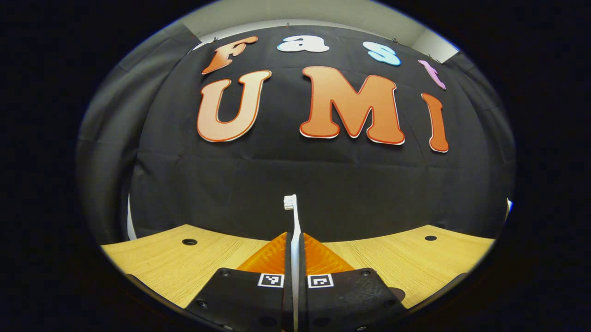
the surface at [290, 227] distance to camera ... 47.7 centimeters.
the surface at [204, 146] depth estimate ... 47.1 centimeters.
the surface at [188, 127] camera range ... 47.1 centimeters.
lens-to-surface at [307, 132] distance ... 44.3 centimeters.
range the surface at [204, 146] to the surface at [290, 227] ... 45.7 centimeters.
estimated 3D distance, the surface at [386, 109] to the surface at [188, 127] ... 77.7 centimeters.
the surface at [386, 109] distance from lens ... 41.9 centimeters.
